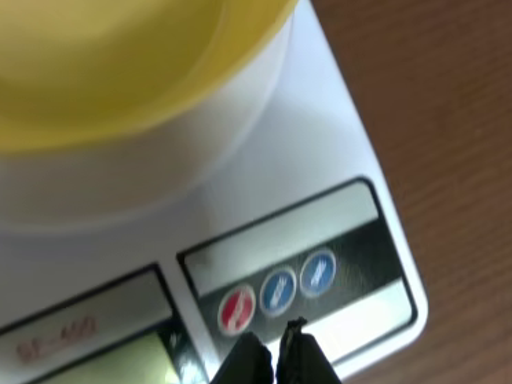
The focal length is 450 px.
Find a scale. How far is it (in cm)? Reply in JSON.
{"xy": [62, 332], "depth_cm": 12.7}
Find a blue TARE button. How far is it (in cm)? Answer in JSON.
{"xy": [320, 267], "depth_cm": 14.6}
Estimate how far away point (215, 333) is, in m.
0.138
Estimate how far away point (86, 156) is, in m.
0.119
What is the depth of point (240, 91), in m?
0.127
